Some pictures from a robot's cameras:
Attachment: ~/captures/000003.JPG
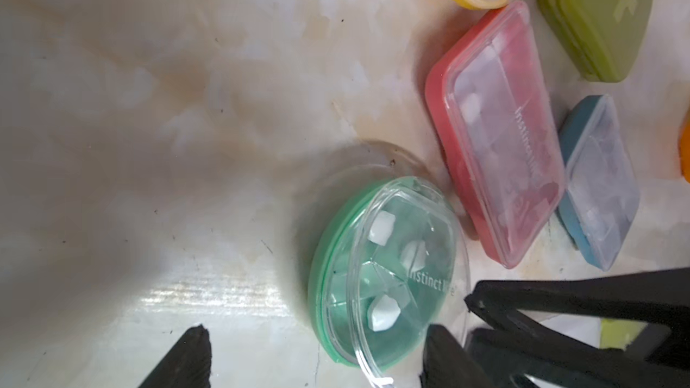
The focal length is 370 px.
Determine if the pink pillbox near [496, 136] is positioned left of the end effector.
nope
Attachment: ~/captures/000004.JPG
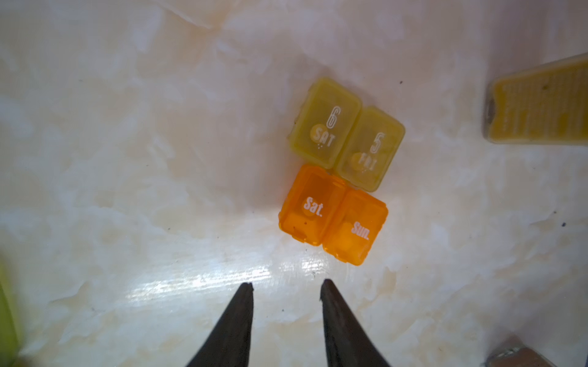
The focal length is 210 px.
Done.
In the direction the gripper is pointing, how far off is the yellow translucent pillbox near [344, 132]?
0.057 meters
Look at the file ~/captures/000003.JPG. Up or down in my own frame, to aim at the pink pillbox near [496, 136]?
up
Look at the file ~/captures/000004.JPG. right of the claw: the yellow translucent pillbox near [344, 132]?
yep
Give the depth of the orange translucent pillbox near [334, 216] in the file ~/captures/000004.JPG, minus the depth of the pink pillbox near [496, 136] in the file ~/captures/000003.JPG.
-0.038 meters
